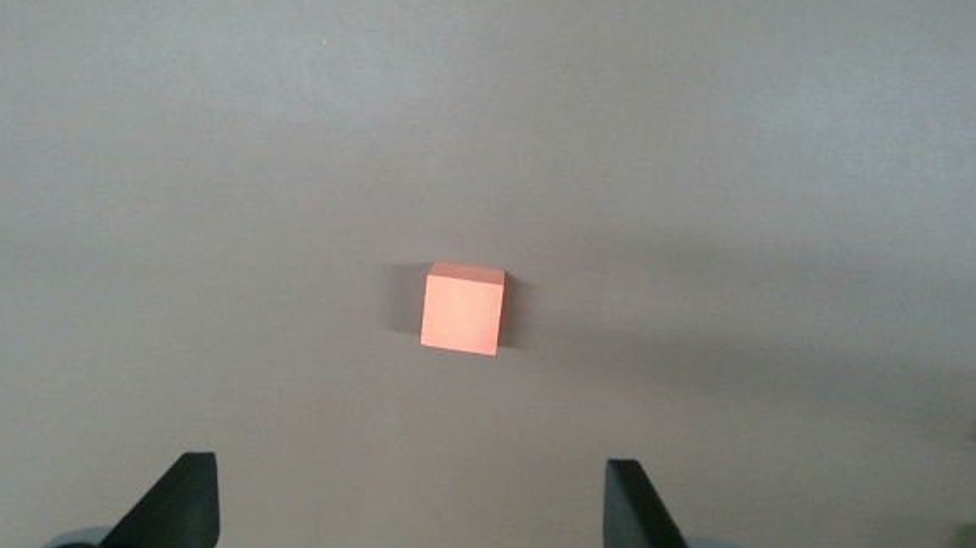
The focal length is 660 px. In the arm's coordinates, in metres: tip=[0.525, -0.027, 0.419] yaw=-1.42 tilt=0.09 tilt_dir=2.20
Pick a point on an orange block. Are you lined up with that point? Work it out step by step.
Orange block: at (465, 296)
Where the gripper would land: (479, 253)
Gap right in the picture: about -0.009 m
Gap up in the picture: about -0.026 m
Picture right, in the arm's axes = (cos(yaw), sin(yaw)) = (cos(-1.42), sin(-1.42)) = (0.150, -0.989)
Picture up, in the arm's axes = (-sin(yaw), cos(yaw)) = (0.989, 0.150)
Move = gap right * picture right + gap up * picture up = -0.009 * (0.150, -0.989) + (-0.026) * (0.989, 0.150) = (-0.027, 0.005) m
Target = tip + move = (0.525, -0.027) + (-0.027, 0.005) = (0.498, -0.022) m
Distance to move = sqrt((-0.027)^2 + 0.005^2) = 0.027 m
Lined up (within 0.02 m)? 0.027 >= 0.02, so no
